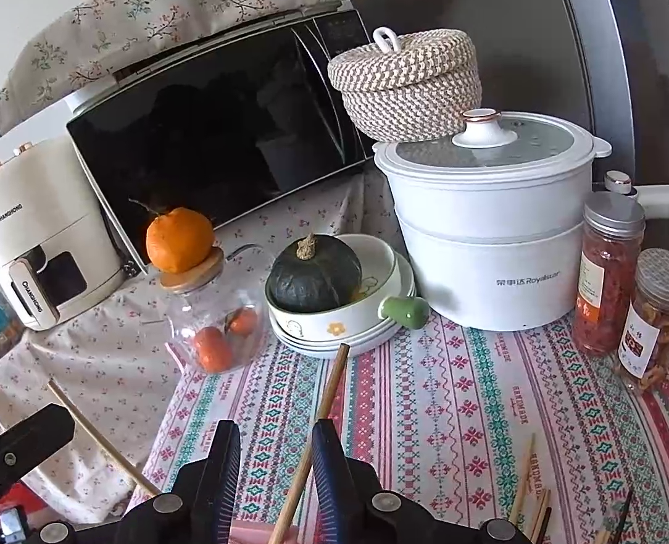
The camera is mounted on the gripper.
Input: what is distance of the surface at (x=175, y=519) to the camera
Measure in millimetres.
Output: about 60mm
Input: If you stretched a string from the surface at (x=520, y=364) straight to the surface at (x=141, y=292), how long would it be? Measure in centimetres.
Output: about 53.2cm
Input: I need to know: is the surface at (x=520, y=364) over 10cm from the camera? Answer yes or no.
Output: yes
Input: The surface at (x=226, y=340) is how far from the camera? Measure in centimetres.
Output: about 45.1cm
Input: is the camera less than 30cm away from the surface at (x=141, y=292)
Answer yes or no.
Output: no
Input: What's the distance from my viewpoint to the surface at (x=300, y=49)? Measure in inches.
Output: about 18.8in
